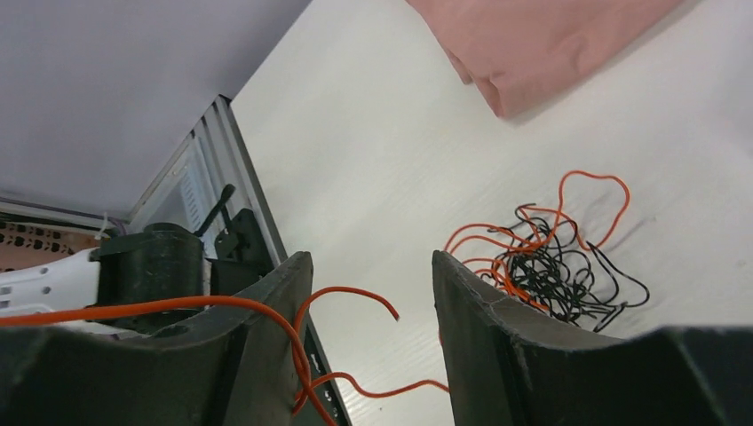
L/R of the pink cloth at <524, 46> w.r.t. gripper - Right.
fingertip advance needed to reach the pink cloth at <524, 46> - 7.4 in.
